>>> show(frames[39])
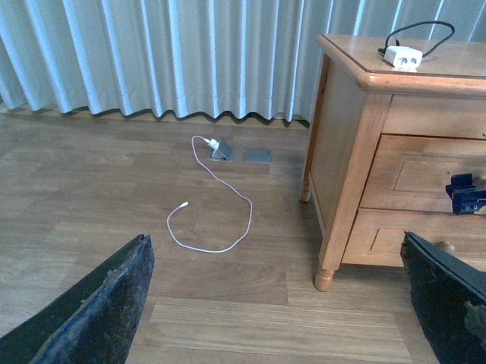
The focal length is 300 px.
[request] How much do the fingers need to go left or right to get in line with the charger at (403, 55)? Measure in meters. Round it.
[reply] 0.22 to the right
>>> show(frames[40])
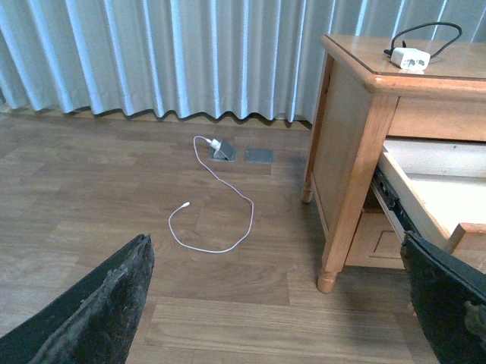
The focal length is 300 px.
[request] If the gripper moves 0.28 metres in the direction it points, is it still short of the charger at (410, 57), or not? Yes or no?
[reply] yes
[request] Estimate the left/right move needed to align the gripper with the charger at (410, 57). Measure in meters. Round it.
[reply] 0.23 to the right
